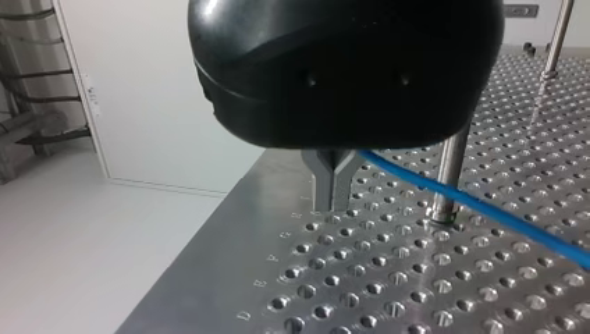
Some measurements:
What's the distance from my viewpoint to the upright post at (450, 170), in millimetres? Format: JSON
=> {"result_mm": 228}
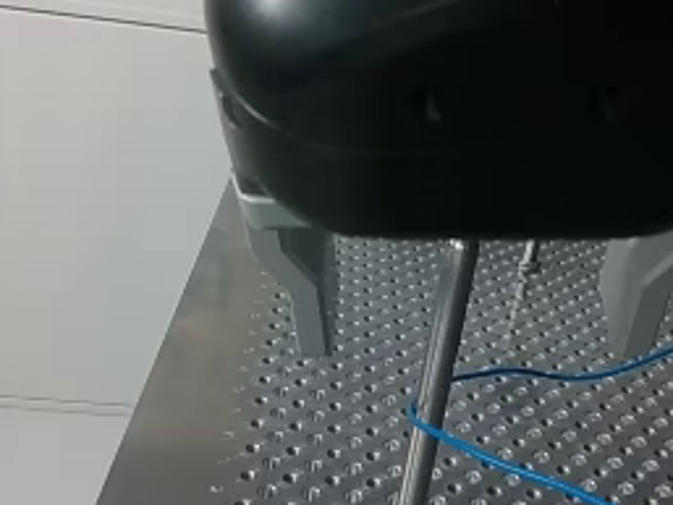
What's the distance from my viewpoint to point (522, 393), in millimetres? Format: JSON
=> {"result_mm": 464}
